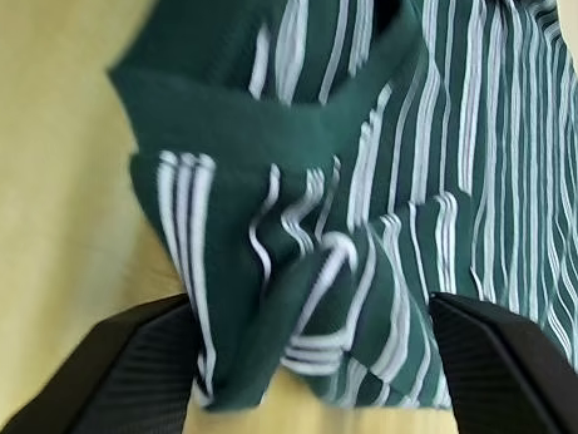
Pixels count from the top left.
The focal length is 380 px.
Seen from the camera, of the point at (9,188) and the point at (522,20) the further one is the point at (522,20).
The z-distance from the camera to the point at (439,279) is 182 mm.
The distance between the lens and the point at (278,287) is 99 mm.
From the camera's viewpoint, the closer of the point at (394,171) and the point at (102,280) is the point at (102,280).
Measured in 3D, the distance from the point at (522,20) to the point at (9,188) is 335 mm.
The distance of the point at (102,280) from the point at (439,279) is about 147 mm.
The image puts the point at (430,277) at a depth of 179 mm.
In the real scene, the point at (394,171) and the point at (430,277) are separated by 54 mm, point to point.
